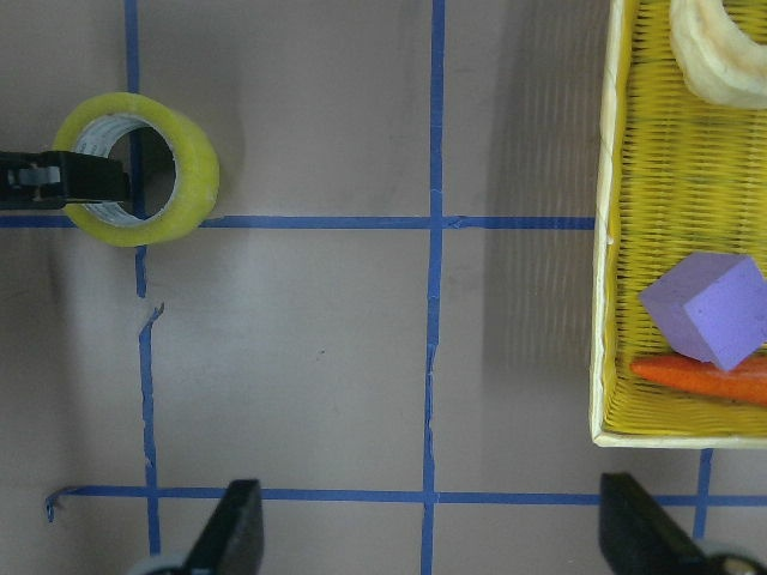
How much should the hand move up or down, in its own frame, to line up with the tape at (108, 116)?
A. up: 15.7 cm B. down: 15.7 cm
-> A. up: 15.7 cm
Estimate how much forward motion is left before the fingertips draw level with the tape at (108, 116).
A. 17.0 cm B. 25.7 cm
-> B. 25.7 cm
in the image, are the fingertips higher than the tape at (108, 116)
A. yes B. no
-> B. no
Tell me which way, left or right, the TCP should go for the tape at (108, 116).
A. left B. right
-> A. left
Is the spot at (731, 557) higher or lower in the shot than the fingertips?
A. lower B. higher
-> A. lower
